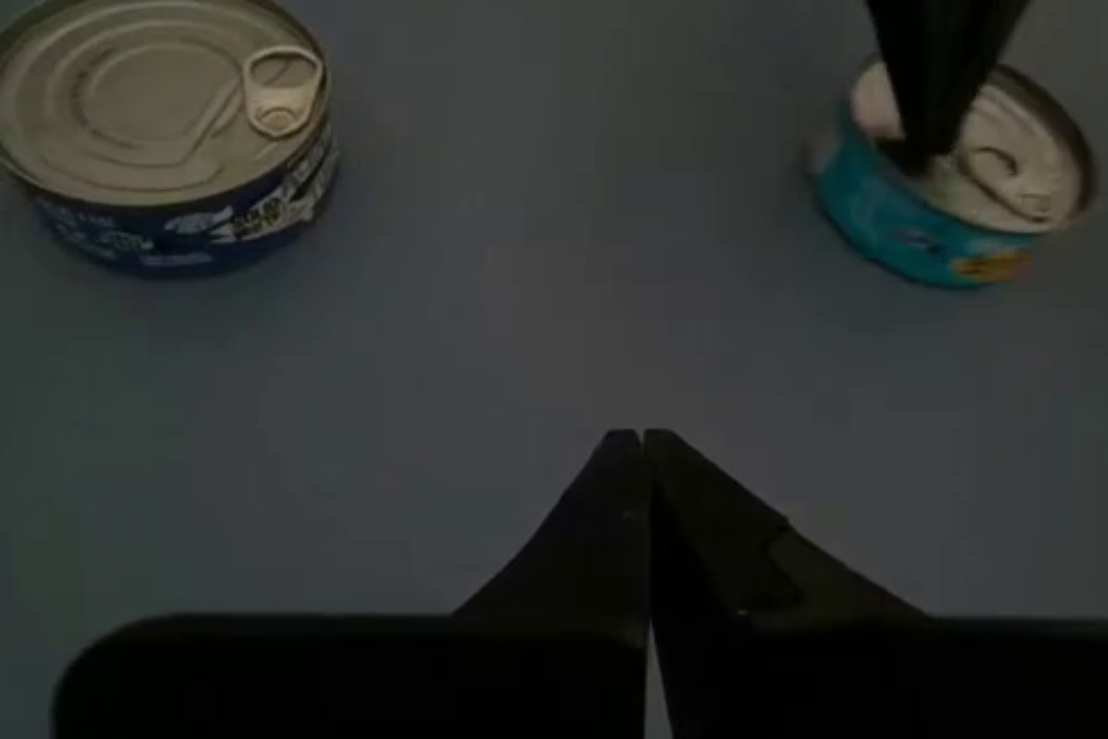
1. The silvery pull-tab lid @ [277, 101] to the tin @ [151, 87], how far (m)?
0.032 meters
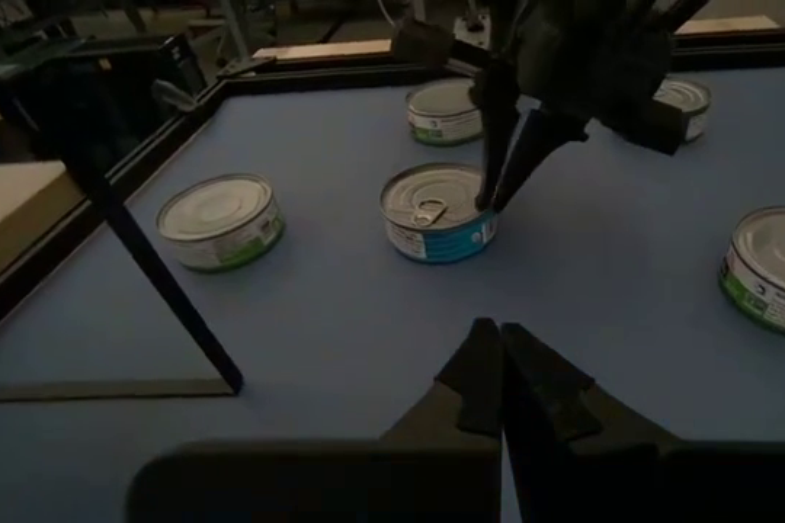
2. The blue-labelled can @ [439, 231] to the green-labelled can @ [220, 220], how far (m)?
0.162 meters
